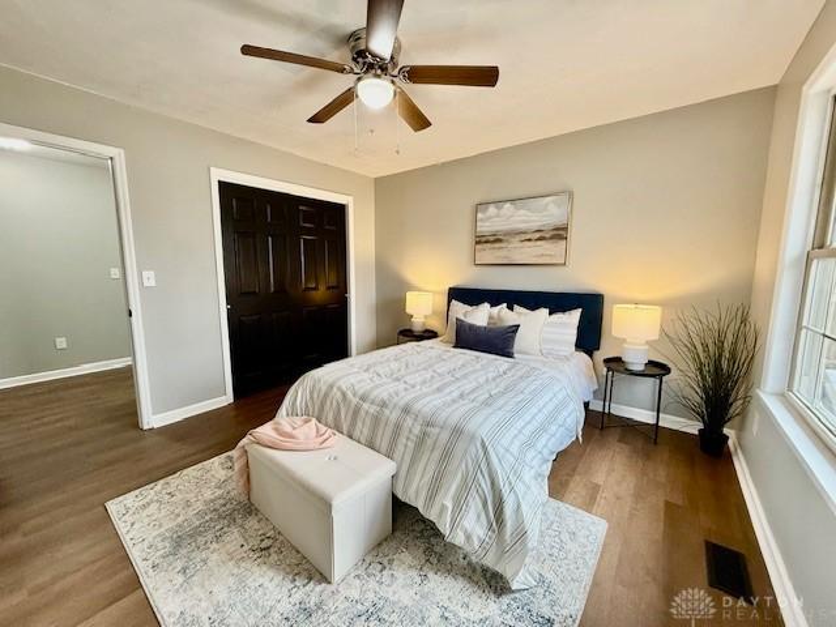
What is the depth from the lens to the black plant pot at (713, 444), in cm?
233.2
